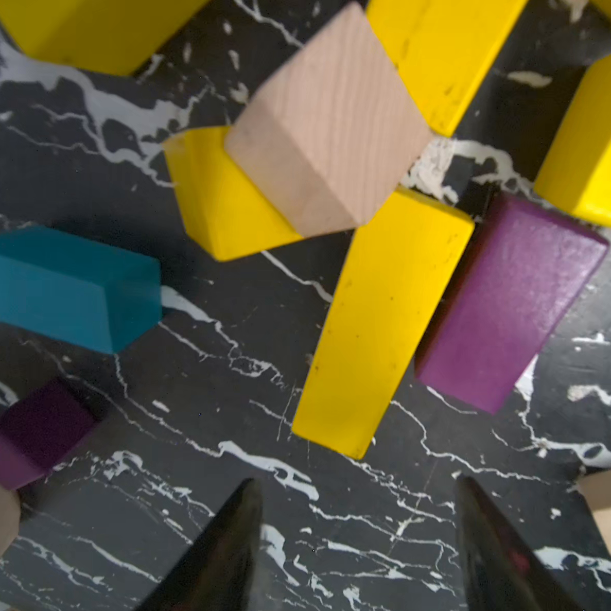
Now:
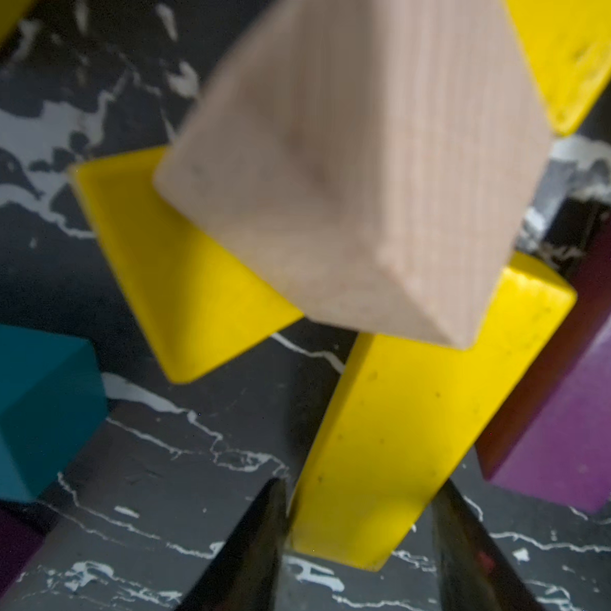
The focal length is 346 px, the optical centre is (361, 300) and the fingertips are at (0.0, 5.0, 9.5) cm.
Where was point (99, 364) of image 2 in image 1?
[161, 279]
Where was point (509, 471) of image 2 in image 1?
[431, 371]
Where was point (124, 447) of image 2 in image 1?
[167, 349]
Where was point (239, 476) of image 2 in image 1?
[246, 380]
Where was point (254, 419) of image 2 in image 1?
[261, 332]
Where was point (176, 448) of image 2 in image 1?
[204, 351]
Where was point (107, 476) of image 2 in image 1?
[151, 373]
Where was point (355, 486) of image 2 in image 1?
[340, 375]
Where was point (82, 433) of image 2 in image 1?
[143, 327]
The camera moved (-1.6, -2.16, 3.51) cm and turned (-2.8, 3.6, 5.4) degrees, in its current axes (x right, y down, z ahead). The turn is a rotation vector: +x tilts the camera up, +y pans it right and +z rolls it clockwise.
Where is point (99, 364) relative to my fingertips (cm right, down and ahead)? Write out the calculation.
Same point in image 1: (161, 279)
Lens distortion: small
Without the rotation = (161, 279) rotated by (2.8, -3.6, -5.4) degrees = (128, 282)
Parallax in y = 282 - 364 = -82 px
Pixels from centre = 282 - 300 = -18 px
Depth = (focal length * move down - pixels from centre * move ahead) / parallax = (346 * (-2.16) - (-18) * 3.51) / (-82) = (-747.36 - (-63.18)) / (-82) = -684.18 / (-82) = 8.3 cm
Right of the camera = (x - centre x) * depth / focal length = (99 - 361) * 8.3 / 346 = -6.3 cm
Down from the camera = (y - centre y) * depth / focal length = (364 - 300) * 8.3 / 346 = 1.5 cm
Offset = (right, down, depth) - fingertips = (-6.3, 1.5, 8.3) - (0.0, 5.0, 9.5) = (-6.3, -3.5, -1.2) cm
Between the fingers? no
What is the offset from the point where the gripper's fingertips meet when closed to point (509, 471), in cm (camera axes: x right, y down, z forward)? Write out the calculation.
Same point in image 1: (431, 371)
Lens distortion: small
Without the rotation = (431, 371) rotated by (2.8, -3.6, -5.4) degrees = (414, 347)
Parallax in y = 347 - 471 = -124 px
Pixels from centre = 347 - 300 = 47 px
Depth = (focal length * move down - pixels from centre * move ahead) / parallax = (346 * (-2.16) - 47 * 3.51) / (-124) = (-747.36 - 164.97) / (-124) = -912.33 / (-124) = 7.4 cm
Right of the camera ~ 3.1 cm
Down from the camera ~ 3.4 cm
Offset = (right, down, depth) - fingertips = (3.1, 3.4, 7.4) - (0.0, 5.0, 9.5) = (3.1, -1.6, -2.1) cm
Between the fingers? no
